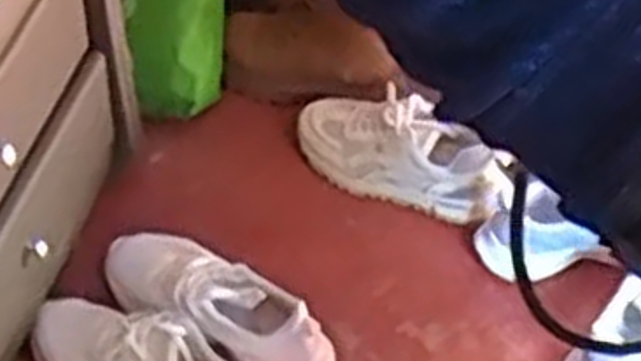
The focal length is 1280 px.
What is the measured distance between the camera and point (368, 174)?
1351 mm

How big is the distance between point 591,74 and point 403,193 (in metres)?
1.04

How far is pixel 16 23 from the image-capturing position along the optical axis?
1056 millimetres

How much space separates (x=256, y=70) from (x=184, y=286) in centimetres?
34.1

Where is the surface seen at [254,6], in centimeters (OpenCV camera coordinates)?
(-7.5, -19.9, 146.1)

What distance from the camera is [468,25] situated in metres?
0.31

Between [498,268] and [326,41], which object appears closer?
[498,268]

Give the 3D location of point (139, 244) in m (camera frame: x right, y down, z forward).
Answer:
(-0.178, 0.063, 1.263)

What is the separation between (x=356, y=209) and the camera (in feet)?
4.49

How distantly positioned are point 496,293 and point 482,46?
100.2 centimetres

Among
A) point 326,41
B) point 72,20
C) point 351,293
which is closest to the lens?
point 72,20

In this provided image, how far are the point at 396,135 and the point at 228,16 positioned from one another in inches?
10.68

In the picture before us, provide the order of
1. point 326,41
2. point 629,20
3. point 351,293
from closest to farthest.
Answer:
1. point 629,20
2. point 351,293
3. point 326,41

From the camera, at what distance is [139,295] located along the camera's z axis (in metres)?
1.24

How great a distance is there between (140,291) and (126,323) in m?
0.06

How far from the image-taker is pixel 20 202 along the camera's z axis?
112.0 cm

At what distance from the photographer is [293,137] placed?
143.3cm

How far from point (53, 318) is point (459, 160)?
16.96 inches

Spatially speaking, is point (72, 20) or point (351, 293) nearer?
point (72, 20)

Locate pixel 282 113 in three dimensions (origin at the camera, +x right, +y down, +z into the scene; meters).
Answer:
(-0.043, -0.076, 1.447)

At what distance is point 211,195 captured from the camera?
54.52 inches

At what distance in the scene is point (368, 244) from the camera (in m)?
1.33

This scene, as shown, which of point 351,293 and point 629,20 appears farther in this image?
point 351,293
